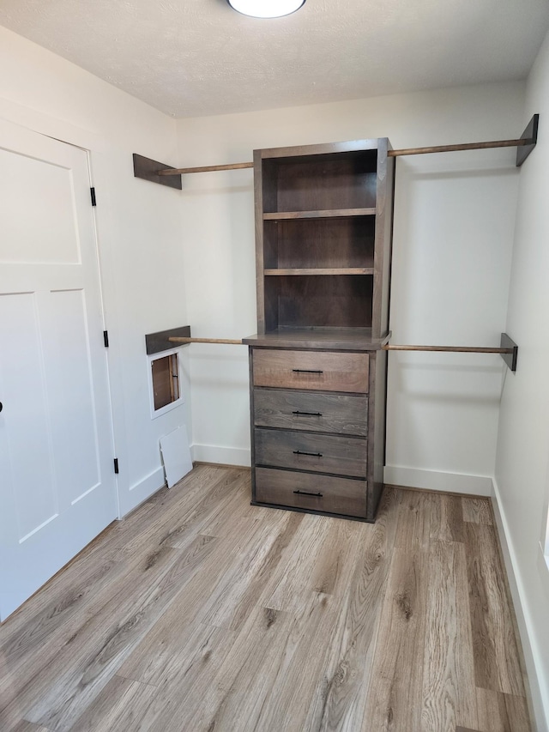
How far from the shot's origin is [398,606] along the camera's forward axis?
195cm

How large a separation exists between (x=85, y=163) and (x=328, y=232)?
139 cm

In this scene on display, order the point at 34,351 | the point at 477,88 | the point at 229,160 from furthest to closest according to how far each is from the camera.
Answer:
1. the point at 229,160
2. the point at 477,88
3. the point at 34,351

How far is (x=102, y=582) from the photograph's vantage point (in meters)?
2.12

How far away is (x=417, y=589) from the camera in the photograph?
2.05 m

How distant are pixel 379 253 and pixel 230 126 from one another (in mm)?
1358

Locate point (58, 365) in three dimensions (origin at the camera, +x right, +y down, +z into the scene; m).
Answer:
(-1.00, 0.00, 2.17)

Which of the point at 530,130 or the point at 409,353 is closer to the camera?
the point at 530,130

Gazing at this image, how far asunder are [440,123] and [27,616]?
3.13m

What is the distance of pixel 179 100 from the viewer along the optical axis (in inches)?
105

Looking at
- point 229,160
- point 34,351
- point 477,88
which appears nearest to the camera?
point 34,351

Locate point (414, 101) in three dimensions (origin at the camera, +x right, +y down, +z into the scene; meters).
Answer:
(0.78, -1.47, 2.61)

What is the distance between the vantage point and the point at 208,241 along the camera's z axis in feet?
10.3

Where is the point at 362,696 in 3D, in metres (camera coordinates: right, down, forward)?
(0.29, 1.09, 1.54)

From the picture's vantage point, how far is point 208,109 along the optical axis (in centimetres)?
284

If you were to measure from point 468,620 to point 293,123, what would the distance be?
2.75 metres

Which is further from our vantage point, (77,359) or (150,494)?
(150,494)

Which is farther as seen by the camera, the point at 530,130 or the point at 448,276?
the point at 448,276

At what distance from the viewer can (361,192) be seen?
2.75 metres

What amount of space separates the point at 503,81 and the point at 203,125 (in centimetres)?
174

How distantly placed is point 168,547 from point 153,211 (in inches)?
75.8

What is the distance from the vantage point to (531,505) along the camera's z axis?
1730 mm

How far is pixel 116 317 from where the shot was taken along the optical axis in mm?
2537
